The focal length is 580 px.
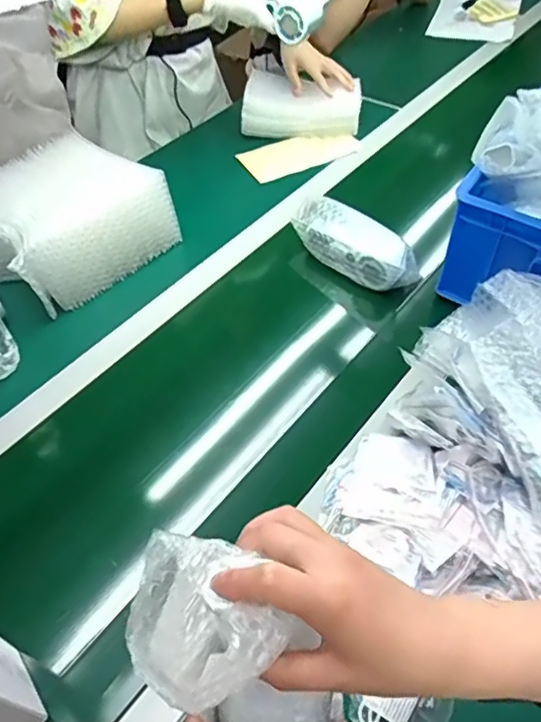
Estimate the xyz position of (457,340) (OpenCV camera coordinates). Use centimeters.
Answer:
(22.0, -2.4, 68.2)

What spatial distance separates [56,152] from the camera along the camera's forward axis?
85.7cm

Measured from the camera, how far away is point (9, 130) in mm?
1400

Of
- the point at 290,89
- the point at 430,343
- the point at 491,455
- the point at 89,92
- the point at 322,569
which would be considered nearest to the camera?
the point at 322,569

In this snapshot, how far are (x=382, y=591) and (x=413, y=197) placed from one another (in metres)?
1.654

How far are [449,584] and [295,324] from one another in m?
0.752

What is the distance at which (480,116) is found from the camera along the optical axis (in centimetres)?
149.9

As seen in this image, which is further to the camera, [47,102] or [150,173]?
[47,102]

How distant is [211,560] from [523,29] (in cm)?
157.8

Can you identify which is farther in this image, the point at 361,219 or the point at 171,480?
the point at 171,480

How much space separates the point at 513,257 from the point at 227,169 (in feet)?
1.855

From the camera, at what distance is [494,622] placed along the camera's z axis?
1.002ft

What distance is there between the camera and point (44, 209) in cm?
76.7

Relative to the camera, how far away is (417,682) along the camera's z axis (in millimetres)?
282

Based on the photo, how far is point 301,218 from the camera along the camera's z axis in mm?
855

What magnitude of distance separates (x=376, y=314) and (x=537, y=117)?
0.316 metres

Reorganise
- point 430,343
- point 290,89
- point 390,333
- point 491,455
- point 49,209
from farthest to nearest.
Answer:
1. point 290,89
2. point 390,333
3. point 49,209
4. point 430,343
5. point 491,455

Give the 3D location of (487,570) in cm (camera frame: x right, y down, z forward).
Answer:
(20.1, 19.5, 53.5)

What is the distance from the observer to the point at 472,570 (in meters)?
0.528

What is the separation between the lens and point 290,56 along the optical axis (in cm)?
106.6

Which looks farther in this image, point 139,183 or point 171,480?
point 171,480

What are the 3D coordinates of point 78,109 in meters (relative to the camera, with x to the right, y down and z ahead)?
(-0.337, -0.440, 1.010)

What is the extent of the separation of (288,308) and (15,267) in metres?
0.605
